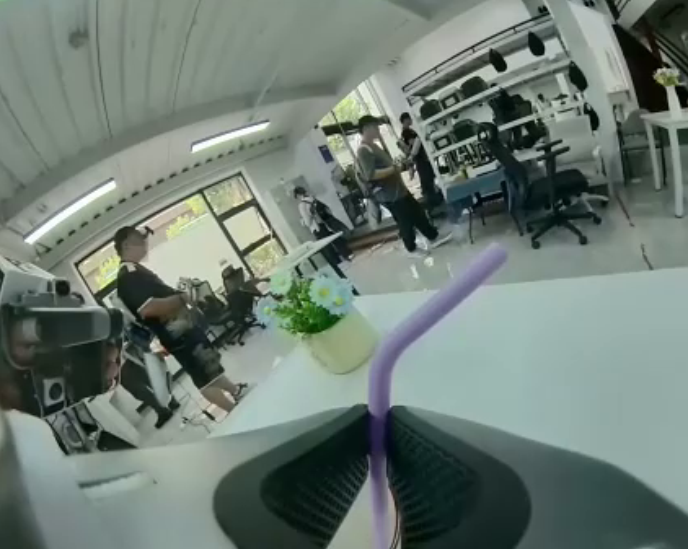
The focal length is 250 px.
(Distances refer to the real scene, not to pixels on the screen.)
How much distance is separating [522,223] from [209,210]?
16.792ft

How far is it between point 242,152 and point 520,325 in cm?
558.5

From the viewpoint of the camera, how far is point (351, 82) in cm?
352.5

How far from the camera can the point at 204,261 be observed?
457.9cm

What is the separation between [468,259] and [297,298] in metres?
2.12

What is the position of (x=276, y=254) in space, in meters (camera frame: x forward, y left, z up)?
(5.307, 1.444, 0.421)

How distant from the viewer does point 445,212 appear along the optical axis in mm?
3348

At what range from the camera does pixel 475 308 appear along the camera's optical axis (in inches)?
13.28

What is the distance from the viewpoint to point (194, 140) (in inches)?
131.26

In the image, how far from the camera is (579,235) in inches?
52.32

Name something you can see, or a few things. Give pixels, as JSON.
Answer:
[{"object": "straw", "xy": [383, 367]}]

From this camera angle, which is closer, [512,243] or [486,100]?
[512,243]

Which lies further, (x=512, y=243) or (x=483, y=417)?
(x=512, y=243)

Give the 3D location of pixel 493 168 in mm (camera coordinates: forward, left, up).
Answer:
(1930, -1327, 1001)

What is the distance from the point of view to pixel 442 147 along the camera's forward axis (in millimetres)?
2833

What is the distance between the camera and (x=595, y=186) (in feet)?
5.54

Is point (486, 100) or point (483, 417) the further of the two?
point (486, 100)

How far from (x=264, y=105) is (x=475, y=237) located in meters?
3.24
